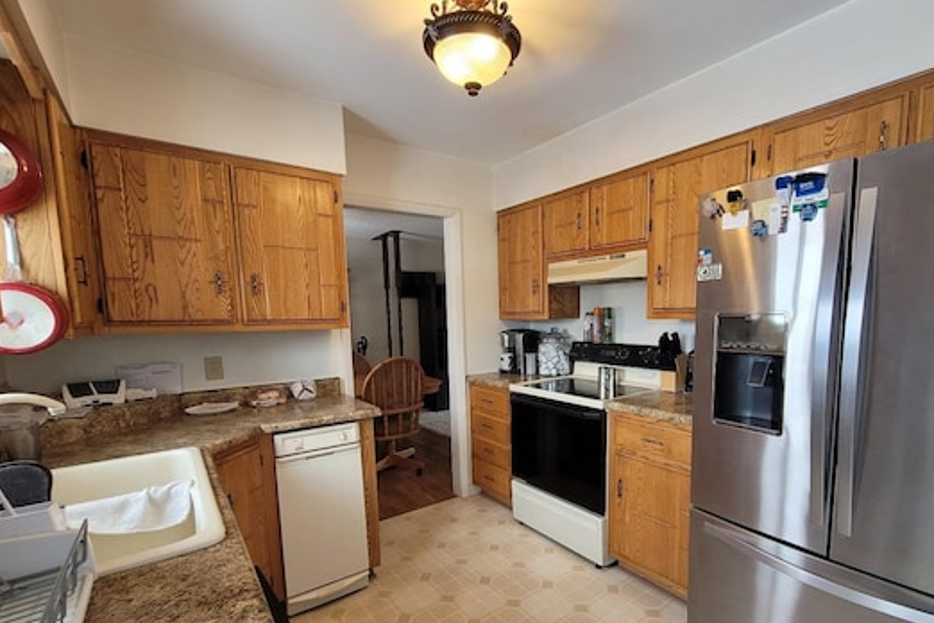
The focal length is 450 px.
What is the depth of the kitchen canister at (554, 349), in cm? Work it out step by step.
Endpoints: (554, 328), (554, 377)
Actual span ≈ 35.4 cm
Span in pixels = 377 - 328 = 49 px
Depth = focal length * actual span / span in pixels = 450 * 35.4 / 49 = 325.1 cm
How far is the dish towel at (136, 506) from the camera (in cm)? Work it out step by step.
Endpoints: (70, 527), (192, 499)
Actual span ≈ 33.2 cm
Span in pixels = sqrt((192 - 70)^2 + (527 - 499)^2) = 125 px
Depth = focal length * actual span / span in pixels = 450 * 33.2 / 125 = 119.5 cm
